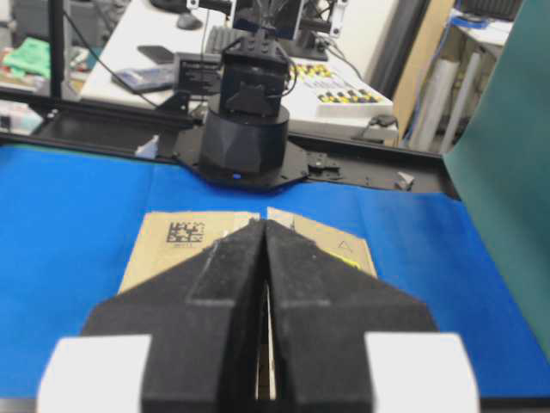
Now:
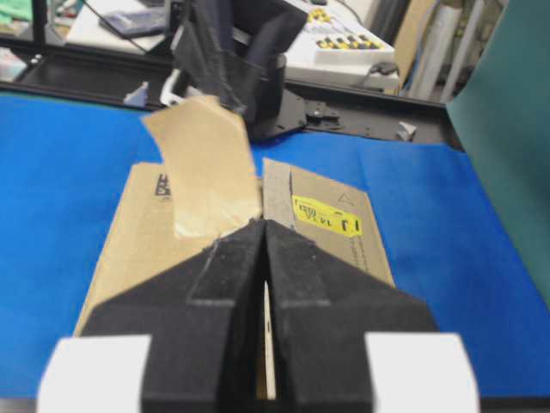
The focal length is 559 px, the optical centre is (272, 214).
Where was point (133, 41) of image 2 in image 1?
[144, 96]
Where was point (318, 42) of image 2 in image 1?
[319, 96]
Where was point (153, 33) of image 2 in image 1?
[163, 88]
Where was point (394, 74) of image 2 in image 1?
[393, 126]
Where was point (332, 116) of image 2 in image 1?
[333, 167]
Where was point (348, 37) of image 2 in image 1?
[348, 91]
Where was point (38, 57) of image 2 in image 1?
[54, 111]
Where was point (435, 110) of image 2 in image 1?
[432, 161]
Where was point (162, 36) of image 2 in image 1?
[171, 92]
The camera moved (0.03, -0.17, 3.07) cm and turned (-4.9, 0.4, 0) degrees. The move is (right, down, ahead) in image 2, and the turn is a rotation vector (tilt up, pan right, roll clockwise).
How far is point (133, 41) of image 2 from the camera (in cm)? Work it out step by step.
In image 1: (144, 96)
Lens distortion: small
With the camera's turn undone = (144, 96) rotated by (4.9, -0.4, 0) degrees = (137, 45)
Parallax in x = 137 − 133 = 4 px, too small to triangulate
Depth by eye ≈ 101.0 cm
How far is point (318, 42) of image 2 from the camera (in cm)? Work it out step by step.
In image 1: (319, 96)
Lens distortion: small
With the camera's turn undone = (319, 96) rotated by (4.9, -0.4, 0) degrees = (316, 45)
Parallax in y = 45 − 42 = 3 px, too small to triangulate
Depth by eye ≈ 119.4 cm
